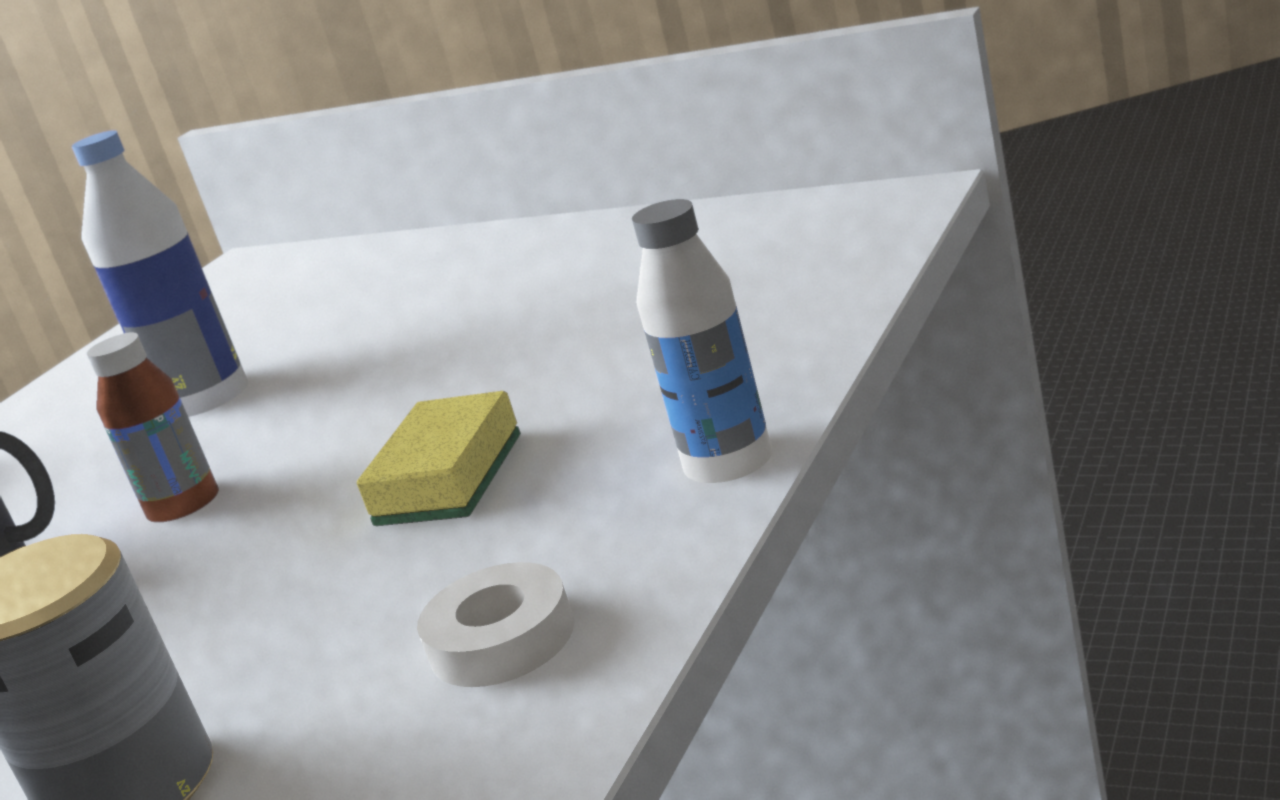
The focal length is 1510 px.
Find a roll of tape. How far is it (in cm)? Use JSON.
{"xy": [504, 640], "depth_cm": 64.1}
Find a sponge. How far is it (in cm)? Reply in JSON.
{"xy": [439, 459], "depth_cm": 79.4}
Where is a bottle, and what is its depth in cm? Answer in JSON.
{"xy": [698, 348], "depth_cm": 72.4}
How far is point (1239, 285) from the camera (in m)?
2.503
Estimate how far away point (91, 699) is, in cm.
58.7
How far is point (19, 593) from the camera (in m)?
0.589
